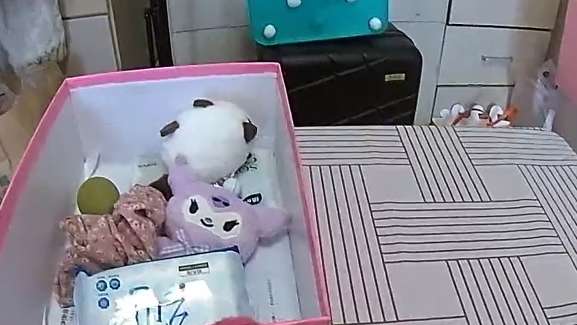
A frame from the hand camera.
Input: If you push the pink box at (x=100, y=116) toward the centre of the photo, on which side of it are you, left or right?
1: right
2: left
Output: 2: left
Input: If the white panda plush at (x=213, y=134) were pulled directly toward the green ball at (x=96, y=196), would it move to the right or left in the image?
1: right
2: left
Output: 2: left
